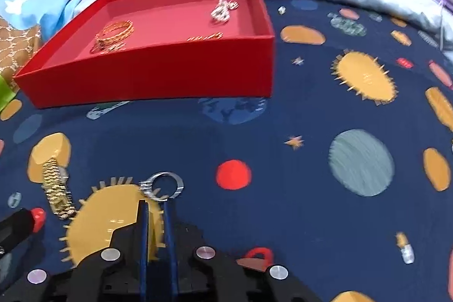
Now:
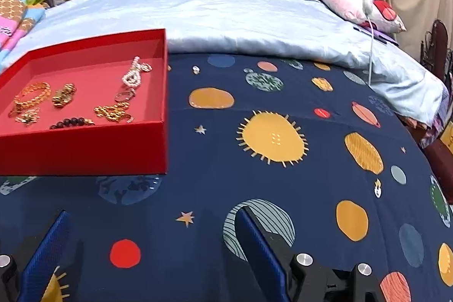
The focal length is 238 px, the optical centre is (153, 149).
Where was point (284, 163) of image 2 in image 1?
[377, 102]
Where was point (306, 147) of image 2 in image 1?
[396, 90]
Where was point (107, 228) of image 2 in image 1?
[212, 148]
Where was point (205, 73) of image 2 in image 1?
[291, 14]
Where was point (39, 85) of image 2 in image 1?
[120, 24]
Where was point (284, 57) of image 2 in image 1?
[363, 7]
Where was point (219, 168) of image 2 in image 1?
[320, 97]
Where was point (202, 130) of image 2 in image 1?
[298, 61]
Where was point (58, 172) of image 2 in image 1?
[155, 95]
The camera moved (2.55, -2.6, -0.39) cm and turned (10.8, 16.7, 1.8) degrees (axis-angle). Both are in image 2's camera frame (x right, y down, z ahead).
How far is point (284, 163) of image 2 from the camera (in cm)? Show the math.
Same point in image 1: (377, 102)
Lens distortion: too large to triangulate
Depth by eye ≈ 17.4 cm
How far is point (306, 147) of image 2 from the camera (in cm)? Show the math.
Same point in image 1: (396, 90)
Lens distortion: too large to triangulate
Depth by eye ≈ 18.4 cm
